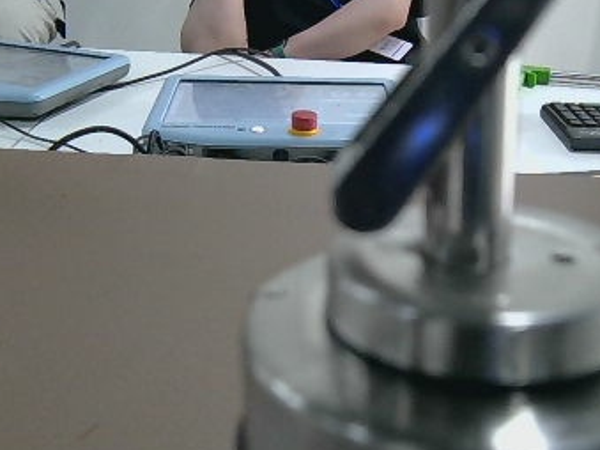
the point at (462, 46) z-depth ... 5.5 inches.
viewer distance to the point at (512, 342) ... 5.5 inches.
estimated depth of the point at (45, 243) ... 19.5 inches.
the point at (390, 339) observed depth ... 5.9 inches.
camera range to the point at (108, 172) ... 23.3 inches.
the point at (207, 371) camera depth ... 15.2 inches.
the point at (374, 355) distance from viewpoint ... 6.1 inches.
